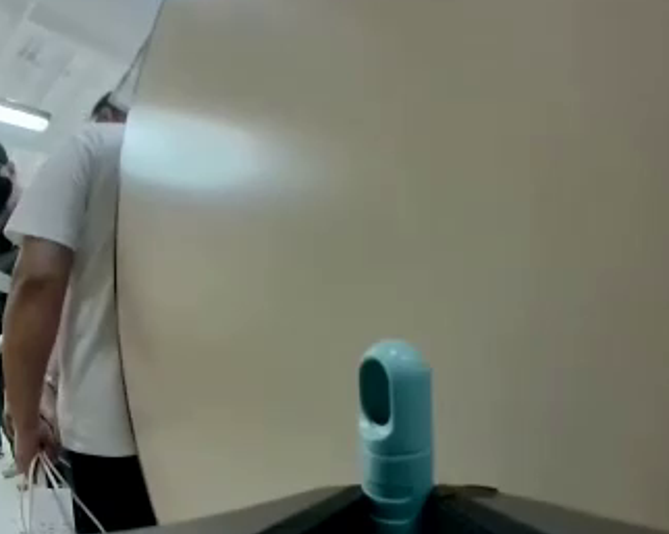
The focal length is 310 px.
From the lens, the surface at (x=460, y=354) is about 0.14 meters away.
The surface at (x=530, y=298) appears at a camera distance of 0.12 meters.
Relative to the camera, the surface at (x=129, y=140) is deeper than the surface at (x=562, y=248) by 0.29 meters.
